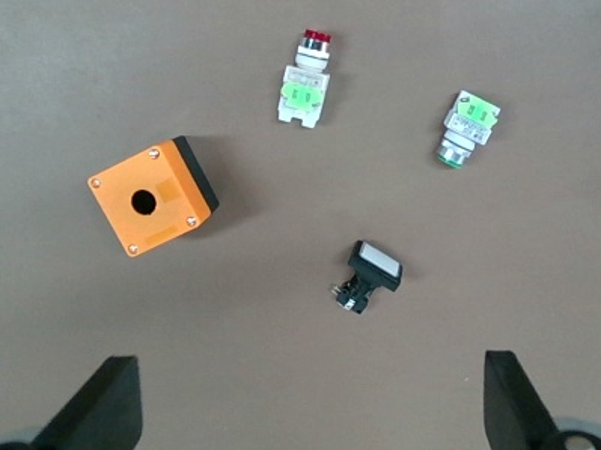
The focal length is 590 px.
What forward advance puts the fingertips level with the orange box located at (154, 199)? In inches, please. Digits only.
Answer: 13.1
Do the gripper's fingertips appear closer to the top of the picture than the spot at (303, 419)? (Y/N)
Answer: Y
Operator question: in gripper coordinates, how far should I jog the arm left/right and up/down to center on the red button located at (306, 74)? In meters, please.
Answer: 0.030 left / 0.094 up
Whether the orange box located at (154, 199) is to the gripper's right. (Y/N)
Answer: N
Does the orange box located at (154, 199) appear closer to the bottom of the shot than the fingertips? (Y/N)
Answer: N
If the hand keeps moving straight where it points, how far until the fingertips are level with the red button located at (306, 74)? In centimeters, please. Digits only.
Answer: 34.8
